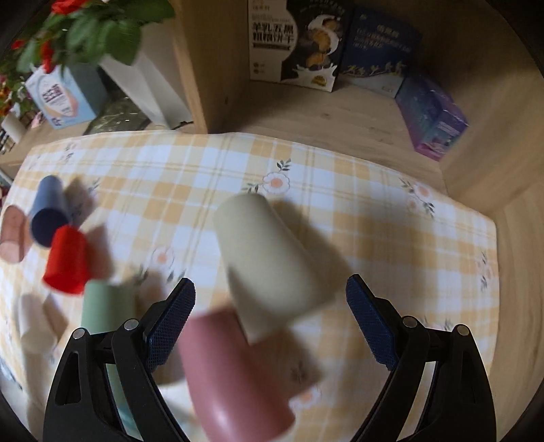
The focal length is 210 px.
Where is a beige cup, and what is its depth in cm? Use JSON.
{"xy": [274, 281], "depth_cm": 13.0}
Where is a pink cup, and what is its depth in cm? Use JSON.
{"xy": [238, 401], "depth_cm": 9.8}
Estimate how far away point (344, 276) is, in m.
0.20
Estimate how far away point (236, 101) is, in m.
0.32
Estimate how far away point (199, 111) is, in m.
0.22
